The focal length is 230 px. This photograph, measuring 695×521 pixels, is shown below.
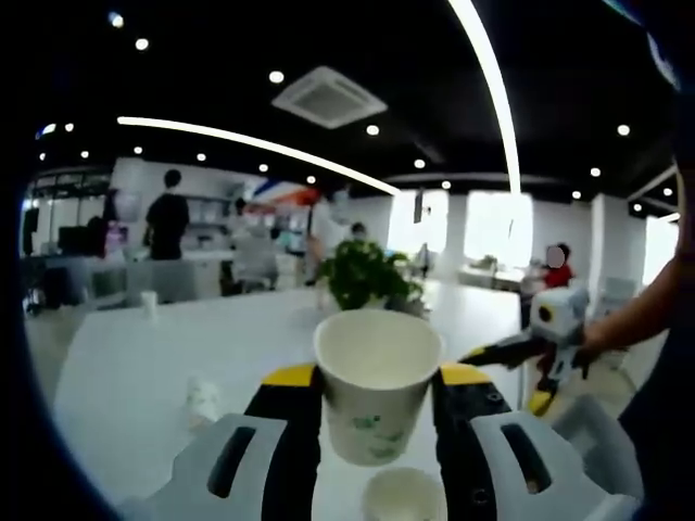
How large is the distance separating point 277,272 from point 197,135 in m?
3.593

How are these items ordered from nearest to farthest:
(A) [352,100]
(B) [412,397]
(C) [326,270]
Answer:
(B) [412,397], (C) [326,270], (A) [352,100]

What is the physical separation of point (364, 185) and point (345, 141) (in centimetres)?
283.1

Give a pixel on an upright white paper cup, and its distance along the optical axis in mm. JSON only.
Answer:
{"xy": [377, 419], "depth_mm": 84}

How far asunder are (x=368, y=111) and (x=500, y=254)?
169.29 inches

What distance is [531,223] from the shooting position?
4.403 meters

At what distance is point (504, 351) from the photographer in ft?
0.997

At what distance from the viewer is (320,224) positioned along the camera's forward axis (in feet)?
5.162

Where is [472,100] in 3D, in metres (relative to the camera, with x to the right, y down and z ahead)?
(1.231, -1.995, 2.060)

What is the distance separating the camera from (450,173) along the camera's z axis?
4561mm

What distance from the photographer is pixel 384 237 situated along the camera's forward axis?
20.962 ft

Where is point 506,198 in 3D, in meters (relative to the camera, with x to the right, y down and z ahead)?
(3.251, -1.626, 4.696)

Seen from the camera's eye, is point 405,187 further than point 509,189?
Yes

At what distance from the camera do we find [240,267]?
2345 mm

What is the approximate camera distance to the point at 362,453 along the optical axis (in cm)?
9.5

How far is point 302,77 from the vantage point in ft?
4.843

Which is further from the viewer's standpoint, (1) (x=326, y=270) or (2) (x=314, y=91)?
(2) (x=314, y=91)

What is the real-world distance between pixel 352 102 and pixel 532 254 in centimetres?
484.8
